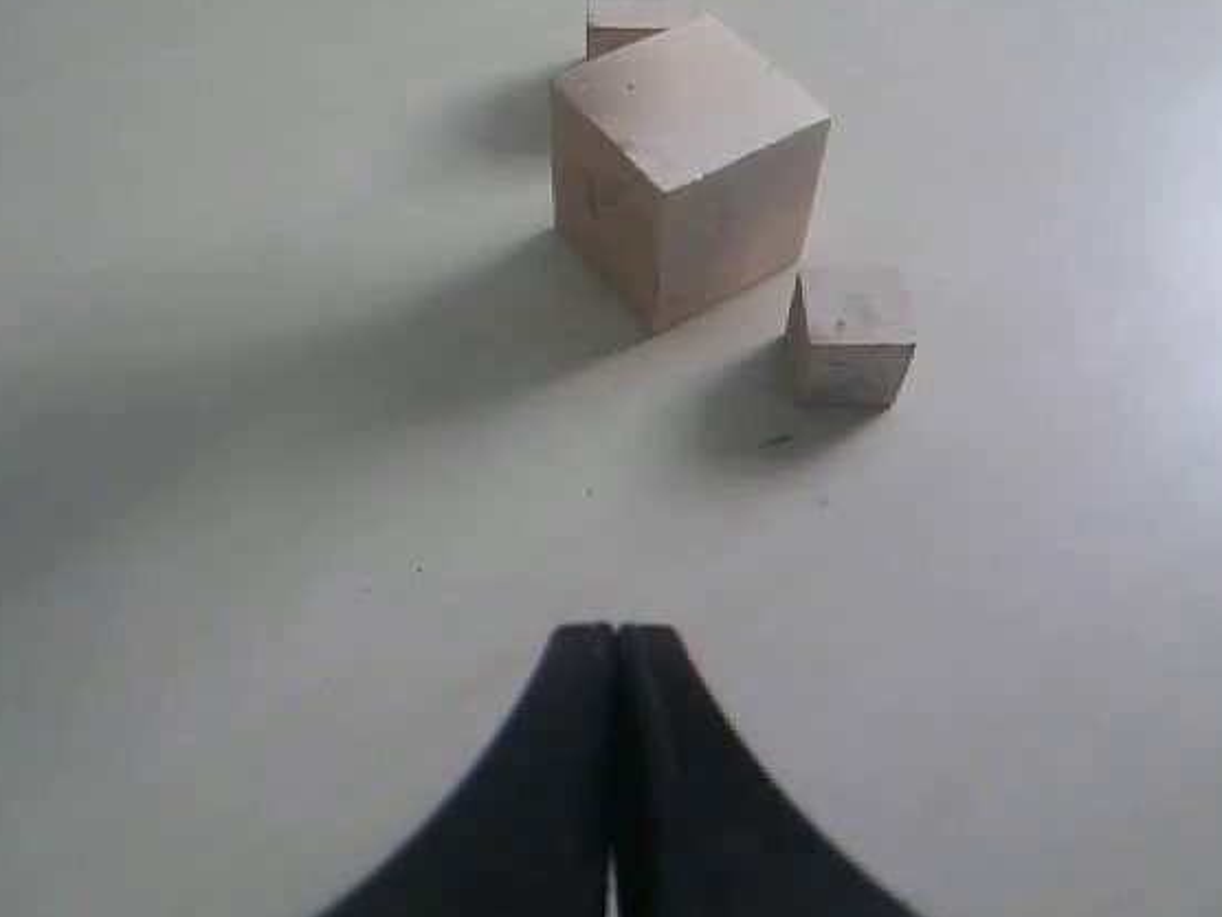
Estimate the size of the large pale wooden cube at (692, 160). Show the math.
Real size ~ 12.2 cm
Opposite edges: (559, 227), (811, 102)
Apparent size = sqrt((811 - 559)**2 + (227 - 102)**2) = 281 px
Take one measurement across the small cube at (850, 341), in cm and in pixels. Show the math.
Real size ~ 5.1 cm
Opposite edges: (849, 405), (853, 275)
Apparent size = sqrt((853 - 849)**2 + (405 - 275)**2) = 130 px
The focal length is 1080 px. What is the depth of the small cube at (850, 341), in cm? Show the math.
Distance from the camera = focal length * real size / apparent size = 1080 * 5.1 / 130 = 42.4 cm
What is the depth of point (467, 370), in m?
0.442
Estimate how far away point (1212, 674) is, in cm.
37.0
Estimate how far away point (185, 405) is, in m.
0.429
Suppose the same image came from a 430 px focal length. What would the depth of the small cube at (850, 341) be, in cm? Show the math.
Distance from the camera = focal length * real size / apparent size = 430 * 5.1 / 130 = 16.9 cm
